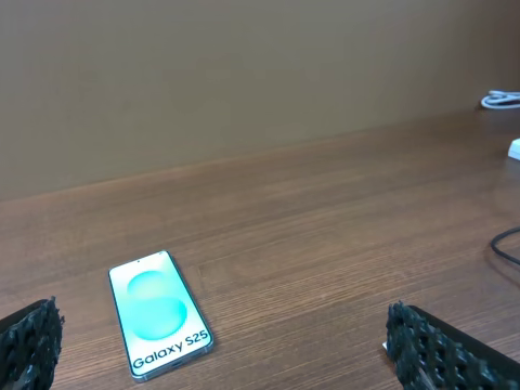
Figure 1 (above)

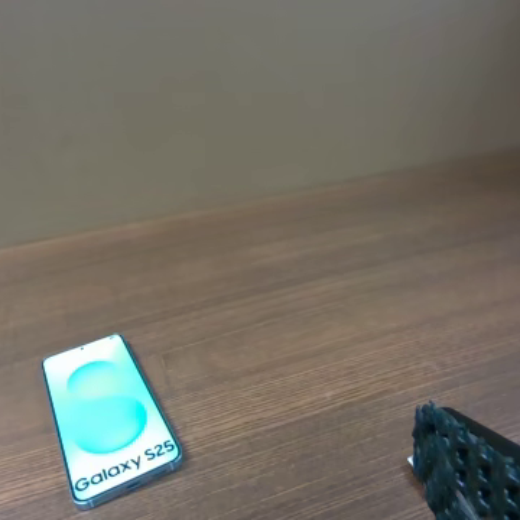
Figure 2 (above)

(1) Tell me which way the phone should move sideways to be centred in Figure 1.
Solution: right
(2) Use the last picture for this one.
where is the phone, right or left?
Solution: left
